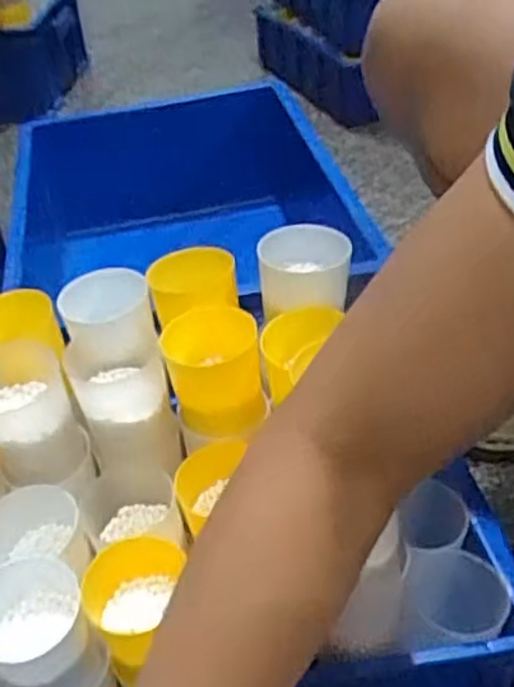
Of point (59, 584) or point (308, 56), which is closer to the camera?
point (59, 584)

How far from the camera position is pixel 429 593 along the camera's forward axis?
0.481 meters

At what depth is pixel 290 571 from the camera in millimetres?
299

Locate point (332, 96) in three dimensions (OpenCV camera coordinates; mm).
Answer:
(121, -401, 1260)

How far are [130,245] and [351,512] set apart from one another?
830 millimetres

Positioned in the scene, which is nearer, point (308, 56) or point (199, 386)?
point (199, 386)

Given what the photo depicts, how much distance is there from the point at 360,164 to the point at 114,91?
21.64 inches

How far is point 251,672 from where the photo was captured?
11.67 inches

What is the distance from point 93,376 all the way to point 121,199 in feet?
1.893

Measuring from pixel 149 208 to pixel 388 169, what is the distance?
1.157ft

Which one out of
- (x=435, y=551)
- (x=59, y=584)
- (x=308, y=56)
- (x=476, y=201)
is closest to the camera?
(x=476, y=201)

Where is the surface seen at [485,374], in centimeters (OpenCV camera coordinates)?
(7.8, 1.1, 26.4)

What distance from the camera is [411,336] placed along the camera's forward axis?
0.264 meters

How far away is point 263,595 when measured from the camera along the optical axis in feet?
0.976

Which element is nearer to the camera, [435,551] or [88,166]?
[435,551]

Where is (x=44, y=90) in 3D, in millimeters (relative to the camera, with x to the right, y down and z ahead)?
(-390, -463, 1389)

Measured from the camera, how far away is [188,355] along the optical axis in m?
0.524

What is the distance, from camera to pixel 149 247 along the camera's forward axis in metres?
1.089

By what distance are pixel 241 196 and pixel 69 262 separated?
0.847 feet

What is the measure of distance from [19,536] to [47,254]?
0.579 meters

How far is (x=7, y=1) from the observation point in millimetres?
1249

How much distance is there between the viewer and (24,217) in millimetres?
982

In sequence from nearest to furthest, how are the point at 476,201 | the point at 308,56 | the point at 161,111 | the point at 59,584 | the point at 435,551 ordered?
1. the point at 476,201
2. the point at 59,584
3. the point at 435,551
4. the point at 161,111
5. the point at 308,56
